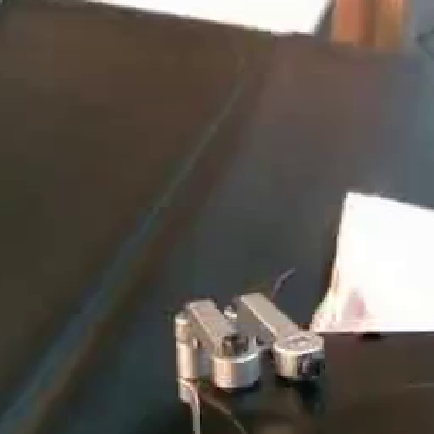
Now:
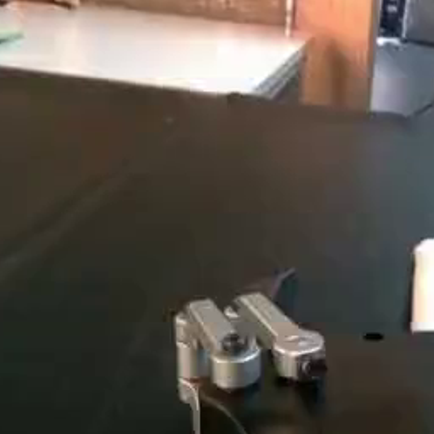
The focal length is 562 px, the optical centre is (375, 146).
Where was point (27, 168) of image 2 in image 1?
[116, 117]
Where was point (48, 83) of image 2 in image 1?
[102, 15]
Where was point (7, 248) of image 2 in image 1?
[128, 208]
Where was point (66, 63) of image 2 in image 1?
out of view
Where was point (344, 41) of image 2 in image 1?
out of view
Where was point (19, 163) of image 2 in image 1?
[106, 111]
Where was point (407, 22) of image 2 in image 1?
out of view
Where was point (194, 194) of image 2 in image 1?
[285, 150]
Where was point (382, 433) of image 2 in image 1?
on the gripper
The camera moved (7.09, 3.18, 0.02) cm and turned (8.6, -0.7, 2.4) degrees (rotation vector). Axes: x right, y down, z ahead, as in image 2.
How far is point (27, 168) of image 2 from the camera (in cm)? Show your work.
In image 1: (116, 117)
Lens distortion: small
With the camera's turn undone = (116, 117) rotated by (-8.6, 0.7, -2.4) degrees = (124, 212)
Disparity in x = 124 - 27 = 97 px
Pixels from centre = 124 - 375 = -251 px
Depth = (focal length * move right - pixels from centre * move ahead) / disparity = (562 * 7.09 - (-251) * 0.02) / 97 = (3984.58 - (-5.02)) / 97 = 3989.6 / 97 = 41.1 cm
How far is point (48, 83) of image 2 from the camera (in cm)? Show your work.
In image 1: (102, 15)
Lens distortion: small
With the camera's turn undone = (102, 15) rotated by (-8.6, 0.7, -2.4) degrees = (113, 113)
Disparity in x = 113 - 48 = 65 px
Pixels from centre = 113 - 375 = -262 px
Depth = (focal length * move right - pixels from centre * move ahead) / disparity = (562 * 7.09 - (-262) * 0.02) / 65 = (3984.58 - (-5.24)) / 65 = 3989.82 / 65 = 61.4 cm
